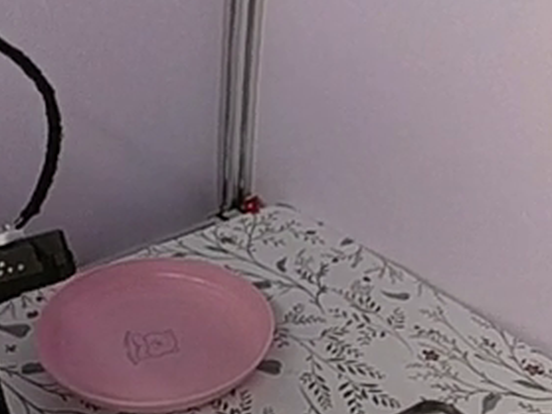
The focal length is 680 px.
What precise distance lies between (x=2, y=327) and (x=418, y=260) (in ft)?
1.325

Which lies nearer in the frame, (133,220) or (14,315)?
(14,315)

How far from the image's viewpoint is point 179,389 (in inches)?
19.53

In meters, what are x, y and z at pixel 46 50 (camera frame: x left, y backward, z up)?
(0.220, -0.615, 0.153)

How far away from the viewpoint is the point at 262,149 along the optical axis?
80.5cm

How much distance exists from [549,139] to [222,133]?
40.2 centimetres

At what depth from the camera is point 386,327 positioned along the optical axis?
590mm

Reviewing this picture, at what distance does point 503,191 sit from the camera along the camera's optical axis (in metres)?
0.570

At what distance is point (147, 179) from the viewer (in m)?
0.752

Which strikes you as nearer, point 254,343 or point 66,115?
point 254,343

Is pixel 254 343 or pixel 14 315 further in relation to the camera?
pixel 14 315

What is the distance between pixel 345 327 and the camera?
23.10 inches

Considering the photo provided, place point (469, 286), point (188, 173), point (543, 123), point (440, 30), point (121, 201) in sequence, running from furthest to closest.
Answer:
point (188, 173) > point (121, 201) > point (469, 286) > point (440, 30) > point (543, 123)

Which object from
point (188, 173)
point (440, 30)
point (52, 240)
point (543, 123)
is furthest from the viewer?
point (188, 173)

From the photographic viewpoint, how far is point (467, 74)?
56.8 centimetres

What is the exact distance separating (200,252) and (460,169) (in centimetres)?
27.4

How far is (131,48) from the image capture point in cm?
67.9

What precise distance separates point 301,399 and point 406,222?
236mm

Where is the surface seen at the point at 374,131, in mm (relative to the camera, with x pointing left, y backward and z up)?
(-97, -666, 76)

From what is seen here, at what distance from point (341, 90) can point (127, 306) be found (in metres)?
0.302

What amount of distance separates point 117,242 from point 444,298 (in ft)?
1.204

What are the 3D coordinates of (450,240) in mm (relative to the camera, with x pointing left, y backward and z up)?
(-166, -628, -31)

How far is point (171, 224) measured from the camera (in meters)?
0.800
